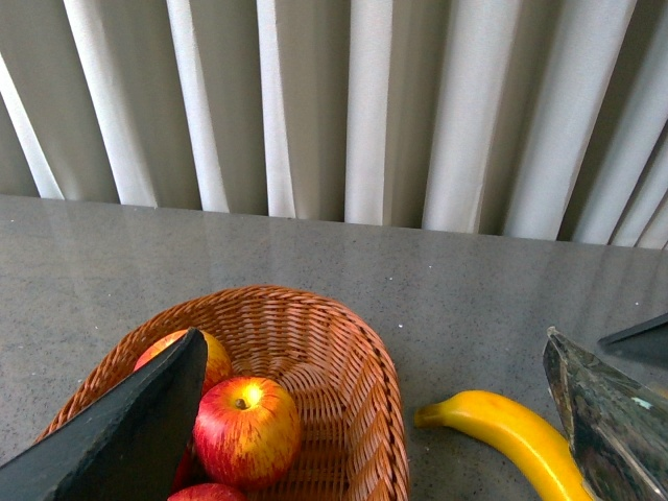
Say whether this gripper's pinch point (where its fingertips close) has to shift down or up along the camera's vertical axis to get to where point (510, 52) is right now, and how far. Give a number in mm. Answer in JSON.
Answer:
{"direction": "up", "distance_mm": 274}

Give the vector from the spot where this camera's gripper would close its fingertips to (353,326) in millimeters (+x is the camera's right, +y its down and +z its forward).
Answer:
(8, 38, 254)

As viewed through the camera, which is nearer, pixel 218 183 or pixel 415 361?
pixel 415 361

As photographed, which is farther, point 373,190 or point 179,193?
point 179,193

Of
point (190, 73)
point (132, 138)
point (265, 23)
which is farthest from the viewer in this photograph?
point (132, 138)

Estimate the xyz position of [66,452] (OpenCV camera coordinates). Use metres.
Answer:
(-0.040, 0.029, 0.062)

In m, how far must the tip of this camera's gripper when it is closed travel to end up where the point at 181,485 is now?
0.231

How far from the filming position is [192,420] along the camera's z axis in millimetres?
93

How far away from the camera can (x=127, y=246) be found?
2.022 ft

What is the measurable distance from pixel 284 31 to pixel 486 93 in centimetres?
27.1

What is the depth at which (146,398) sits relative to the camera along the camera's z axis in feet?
0.243

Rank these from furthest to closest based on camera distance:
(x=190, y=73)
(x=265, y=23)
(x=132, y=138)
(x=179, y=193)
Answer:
(x=179, y=193)
(x=132, y=138)
(x=190, y=73)
(x=265, y=23)

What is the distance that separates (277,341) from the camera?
1.341ft

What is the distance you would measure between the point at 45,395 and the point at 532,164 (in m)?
0.657

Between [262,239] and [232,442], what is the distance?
1.353 feet

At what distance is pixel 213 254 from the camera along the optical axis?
0.601 metres

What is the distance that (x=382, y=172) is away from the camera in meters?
0.621

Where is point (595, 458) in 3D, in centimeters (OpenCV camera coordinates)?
(5.1, 4.0, 8.0)

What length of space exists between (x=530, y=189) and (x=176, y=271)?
52.6 cm

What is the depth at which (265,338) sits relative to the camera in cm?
40.9

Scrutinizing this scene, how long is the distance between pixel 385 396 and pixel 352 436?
52 mm

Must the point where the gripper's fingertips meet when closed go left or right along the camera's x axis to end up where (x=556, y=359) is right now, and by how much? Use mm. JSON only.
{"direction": "right", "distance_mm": 41}

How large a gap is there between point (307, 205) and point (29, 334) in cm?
40.5

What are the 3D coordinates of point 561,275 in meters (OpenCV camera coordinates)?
(0.313, 0.026, 0.570)

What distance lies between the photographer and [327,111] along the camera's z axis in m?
0.609

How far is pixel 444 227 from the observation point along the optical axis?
67.1cm

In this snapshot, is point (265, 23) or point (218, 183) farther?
point (218, 183)
